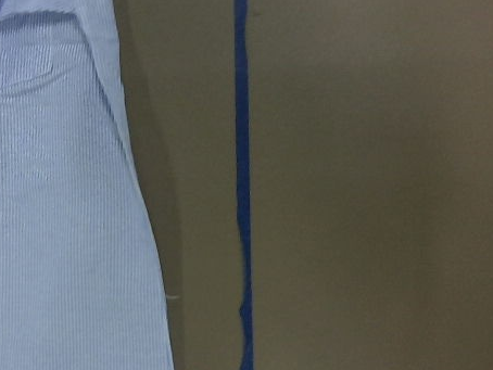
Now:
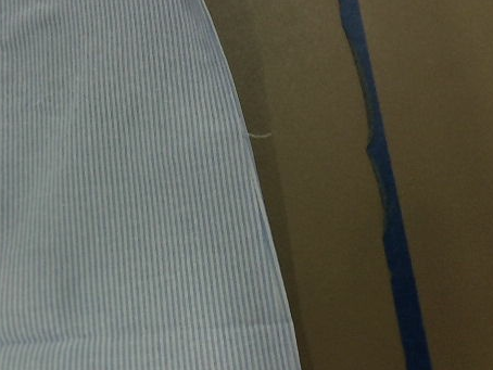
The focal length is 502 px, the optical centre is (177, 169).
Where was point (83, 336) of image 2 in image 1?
out of view
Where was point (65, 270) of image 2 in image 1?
[48, 363]
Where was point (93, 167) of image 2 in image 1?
[68, 299]
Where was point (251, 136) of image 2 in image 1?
[165, 296]
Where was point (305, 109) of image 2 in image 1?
[205, 276]
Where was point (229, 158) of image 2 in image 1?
[151, 308]
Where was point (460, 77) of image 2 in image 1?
[307, 270]
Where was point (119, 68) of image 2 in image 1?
[88, 233]
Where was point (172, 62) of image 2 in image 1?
[122, 231]
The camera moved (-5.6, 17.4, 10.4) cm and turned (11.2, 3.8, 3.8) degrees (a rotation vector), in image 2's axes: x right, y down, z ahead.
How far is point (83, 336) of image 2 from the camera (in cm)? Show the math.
Same point in image 1: out of view, so can't triangulate
Depth ~ 22.2 cm
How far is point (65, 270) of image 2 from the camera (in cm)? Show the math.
Same point in image 1: (48, 363)
Lens distortion: small
With the camera's turn undone = (48, 363) rotated by (-11.2, -3.8, -3.8) degrees = (14, 503)
Shift in y = 503 - 270 = 233 px
Pixels from centre = 503 - 169 = 334 px
Depth = (focal length * move down - pixels from centre * move ahead) / shift = (502 * 17.4 - 334 * 10.4) / 233 = (8734.8 - 3473.6) / 233 = 5261.2 / 233 = 22.6 cm
